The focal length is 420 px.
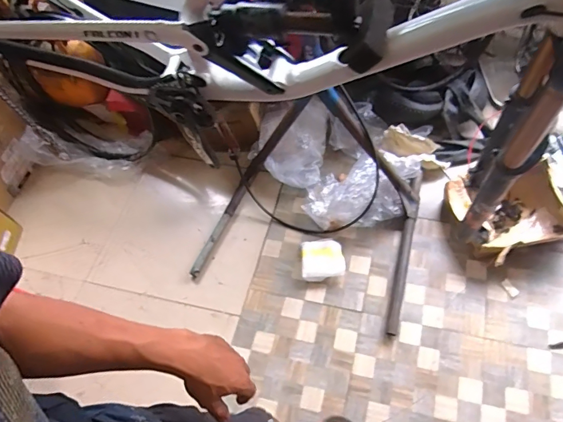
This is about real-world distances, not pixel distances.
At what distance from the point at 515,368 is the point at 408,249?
505 millimetres

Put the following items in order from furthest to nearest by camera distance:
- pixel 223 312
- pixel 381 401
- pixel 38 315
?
pixel 223 312, pixel 381 401, pixel 38 315

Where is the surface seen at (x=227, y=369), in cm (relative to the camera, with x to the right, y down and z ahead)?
(-6.8, 20.3, 54.8)

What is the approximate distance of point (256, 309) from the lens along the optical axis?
4.833 feet

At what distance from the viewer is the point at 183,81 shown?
83.6 cm

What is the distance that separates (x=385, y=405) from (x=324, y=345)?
26.1 cm

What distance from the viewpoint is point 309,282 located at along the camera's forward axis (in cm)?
150.5

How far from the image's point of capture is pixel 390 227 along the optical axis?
5.066ft

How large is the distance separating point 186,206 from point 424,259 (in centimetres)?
95.7

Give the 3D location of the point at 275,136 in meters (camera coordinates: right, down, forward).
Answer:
(-0.020, -0.261, 1.497)

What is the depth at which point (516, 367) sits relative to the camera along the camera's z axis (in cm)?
126.2

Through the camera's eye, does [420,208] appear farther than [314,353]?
Yes

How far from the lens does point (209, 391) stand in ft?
1.756

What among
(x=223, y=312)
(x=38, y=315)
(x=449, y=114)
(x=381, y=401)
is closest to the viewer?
(x=38, y=315)

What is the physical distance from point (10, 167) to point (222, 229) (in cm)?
86.5

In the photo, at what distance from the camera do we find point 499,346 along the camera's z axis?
1299 mm

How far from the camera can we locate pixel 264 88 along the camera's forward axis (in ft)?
2.629

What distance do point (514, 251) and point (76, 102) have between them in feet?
6.102

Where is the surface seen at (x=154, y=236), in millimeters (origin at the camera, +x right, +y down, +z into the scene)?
(-485, 98, 1666)

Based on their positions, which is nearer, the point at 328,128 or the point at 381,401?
the point at 381,401

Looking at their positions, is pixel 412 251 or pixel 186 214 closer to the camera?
pixel 412 251

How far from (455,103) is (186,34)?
1276 millimetres

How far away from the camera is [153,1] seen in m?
0.799
